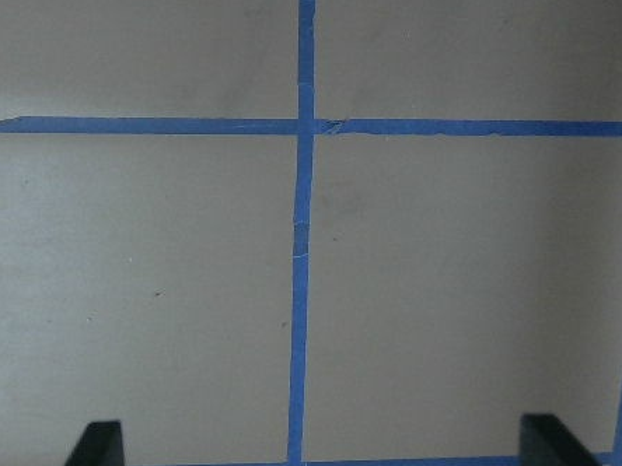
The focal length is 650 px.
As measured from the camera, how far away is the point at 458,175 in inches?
17.23

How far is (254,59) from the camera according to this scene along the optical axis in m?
0.399

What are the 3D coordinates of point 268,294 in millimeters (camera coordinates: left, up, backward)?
(29, -42, -442)

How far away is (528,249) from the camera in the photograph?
1.504 feet

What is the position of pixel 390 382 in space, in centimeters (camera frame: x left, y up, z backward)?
(-5.5, -10.6, -47.2)

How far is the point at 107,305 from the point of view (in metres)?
0.429

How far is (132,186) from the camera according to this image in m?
0.410

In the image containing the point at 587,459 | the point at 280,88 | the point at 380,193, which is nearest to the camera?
the point at 587,459

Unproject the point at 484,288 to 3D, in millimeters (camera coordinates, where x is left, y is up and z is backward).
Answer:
(-119, -38, -462)

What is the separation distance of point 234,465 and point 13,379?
16.5cm

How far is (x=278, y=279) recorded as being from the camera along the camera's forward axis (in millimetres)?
440

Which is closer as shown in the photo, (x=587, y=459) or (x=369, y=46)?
(x=587, y=459)

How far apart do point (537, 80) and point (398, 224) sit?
12.9cm

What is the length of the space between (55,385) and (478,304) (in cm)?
29.6

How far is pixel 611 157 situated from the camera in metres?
0.448

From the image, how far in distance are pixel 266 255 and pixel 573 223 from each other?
21.1 cm

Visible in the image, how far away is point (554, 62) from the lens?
42.5 cm

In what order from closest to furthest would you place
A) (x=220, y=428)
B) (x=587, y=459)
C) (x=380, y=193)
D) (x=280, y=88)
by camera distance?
1. (x=587, y=459)
2. (x=280, y=88)
3. (x=380, y=193)
4. (x=220, y=428)

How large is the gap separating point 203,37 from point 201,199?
0.336 ft

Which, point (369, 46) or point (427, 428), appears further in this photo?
point (427, 428)

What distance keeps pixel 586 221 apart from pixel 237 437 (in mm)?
285

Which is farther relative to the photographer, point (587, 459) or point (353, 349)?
point (353, 349)

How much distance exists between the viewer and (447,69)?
0.417 meters
